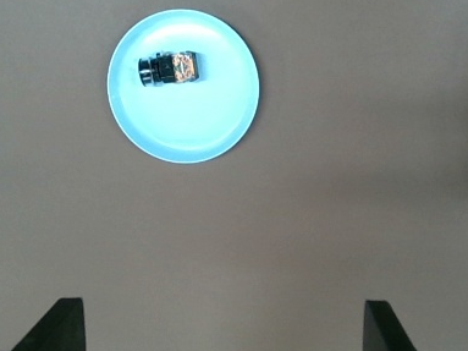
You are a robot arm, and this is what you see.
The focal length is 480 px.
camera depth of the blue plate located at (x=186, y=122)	59.5 centimeters
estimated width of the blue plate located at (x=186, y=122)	18.5 centimeters
